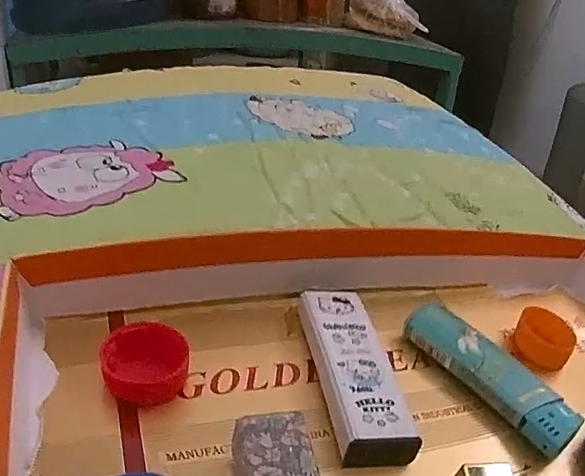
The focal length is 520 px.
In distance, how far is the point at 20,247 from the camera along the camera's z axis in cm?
23.0

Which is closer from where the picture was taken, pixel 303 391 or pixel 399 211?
pixel 303 391

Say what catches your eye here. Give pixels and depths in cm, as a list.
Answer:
- red cap (143, 362): 16.7 cm
- cartoon-print cloth (234, 160): 34.1 cm
- white Hello Kitty lighter (355, 376): 16.6 cm
- teal lighter (491, 384): 17.9 cm
- small orange cap (544, 337): 21.6 cm
- orange-rimmed tray (284, 244): 20.6 cm

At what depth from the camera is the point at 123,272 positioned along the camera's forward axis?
0.186 metres

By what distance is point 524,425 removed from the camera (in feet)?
0.548

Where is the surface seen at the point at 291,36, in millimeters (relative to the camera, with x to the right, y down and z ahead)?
(18, -347, 844)

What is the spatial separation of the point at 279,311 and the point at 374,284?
0.158 feet

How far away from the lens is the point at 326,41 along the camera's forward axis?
0.868 meters

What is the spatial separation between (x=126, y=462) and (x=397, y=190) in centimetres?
25.6

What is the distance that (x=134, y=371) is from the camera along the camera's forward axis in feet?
0.538

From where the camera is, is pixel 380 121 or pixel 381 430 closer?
pixel 381 430

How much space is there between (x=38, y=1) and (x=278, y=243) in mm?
752

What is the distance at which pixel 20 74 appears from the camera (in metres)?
0.720

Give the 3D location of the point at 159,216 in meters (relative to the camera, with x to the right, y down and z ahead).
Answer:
(-0.069, -0.012, 0.269)

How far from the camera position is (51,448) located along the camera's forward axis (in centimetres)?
13.5

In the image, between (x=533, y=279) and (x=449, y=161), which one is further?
(x=449, y=161)

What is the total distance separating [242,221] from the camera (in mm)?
272

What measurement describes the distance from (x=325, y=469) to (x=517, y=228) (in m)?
0.252
